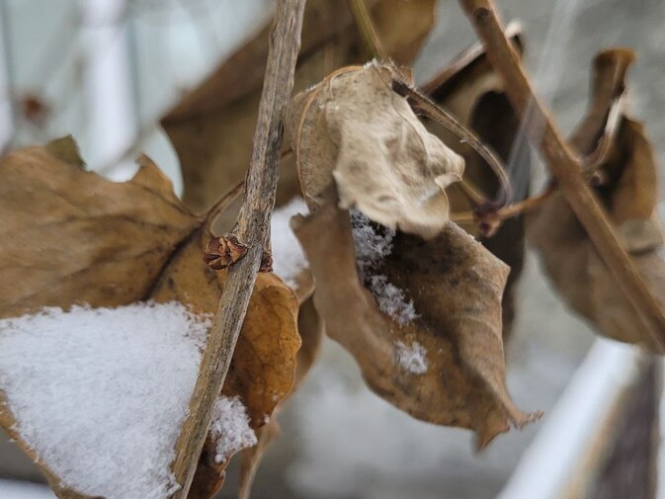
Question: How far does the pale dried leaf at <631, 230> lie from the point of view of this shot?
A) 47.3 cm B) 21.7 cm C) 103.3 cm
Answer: B)

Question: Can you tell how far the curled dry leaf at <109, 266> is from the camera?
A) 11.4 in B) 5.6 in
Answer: B)

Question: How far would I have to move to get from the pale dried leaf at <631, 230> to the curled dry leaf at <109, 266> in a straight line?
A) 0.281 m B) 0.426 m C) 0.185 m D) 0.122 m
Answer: D)

